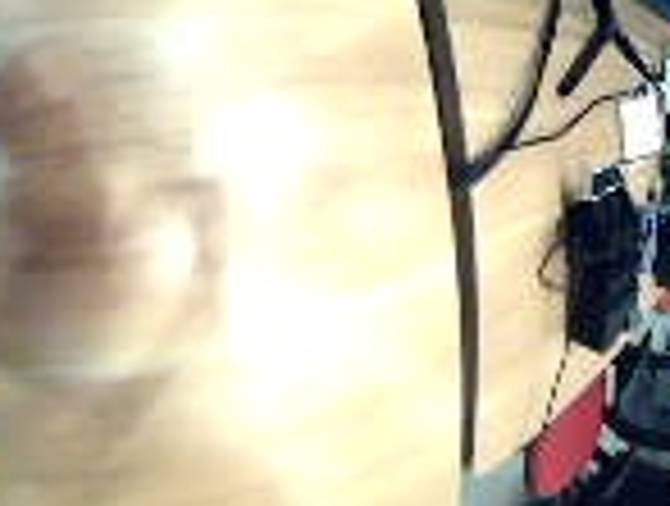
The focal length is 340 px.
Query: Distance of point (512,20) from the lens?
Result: 28.3 cm.
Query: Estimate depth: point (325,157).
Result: 17.6 cm.
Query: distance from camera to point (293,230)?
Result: 17.6 cm.
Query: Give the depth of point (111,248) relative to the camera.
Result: 14.2 cm.
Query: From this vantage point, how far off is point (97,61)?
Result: 12.0 cm.
